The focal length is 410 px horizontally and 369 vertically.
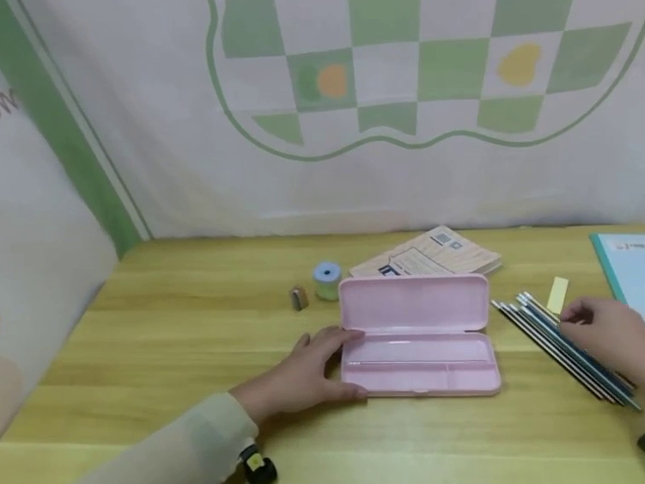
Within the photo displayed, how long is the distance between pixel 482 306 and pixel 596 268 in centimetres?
23.4

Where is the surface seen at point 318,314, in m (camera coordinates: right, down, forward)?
(-0.006, 0.126, 0.646)

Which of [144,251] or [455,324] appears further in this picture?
[144,251]

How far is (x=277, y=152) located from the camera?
63.6cm

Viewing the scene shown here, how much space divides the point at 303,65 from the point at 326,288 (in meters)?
0.372

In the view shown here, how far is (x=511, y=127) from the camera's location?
0.572 m

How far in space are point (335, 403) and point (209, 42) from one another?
0.526 meters

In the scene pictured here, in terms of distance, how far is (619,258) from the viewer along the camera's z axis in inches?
24.81

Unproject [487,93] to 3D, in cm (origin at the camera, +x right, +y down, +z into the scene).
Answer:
(22.1, -22.2, 53.3)

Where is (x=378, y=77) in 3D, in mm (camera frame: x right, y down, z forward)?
(73, -240, 529)

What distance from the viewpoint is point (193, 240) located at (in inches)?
32.66

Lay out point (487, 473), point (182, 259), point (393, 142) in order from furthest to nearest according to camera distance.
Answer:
point (182, 259) > point (393, 142) > point (487, 473)

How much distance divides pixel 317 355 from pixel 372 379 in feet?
0.280

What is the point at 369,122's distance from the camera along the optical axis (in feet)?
1.915

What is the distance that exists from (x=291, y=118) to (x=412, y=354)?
0.403 metres

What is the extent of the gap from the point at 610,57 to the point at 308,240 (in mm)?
558

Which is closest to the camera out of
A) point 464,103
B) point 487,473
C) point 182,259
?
point 487,473

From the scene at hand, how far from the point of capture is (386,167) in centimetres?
65.7

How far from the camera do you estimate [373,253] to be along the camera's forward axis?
0.745 metres

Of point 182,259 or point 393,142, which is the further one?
point 182,259

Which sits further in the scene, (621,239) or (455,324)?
(621,239)

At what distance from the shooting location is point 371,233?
787 millimetres

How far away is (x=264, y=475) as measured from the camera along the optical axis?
0.460 meters
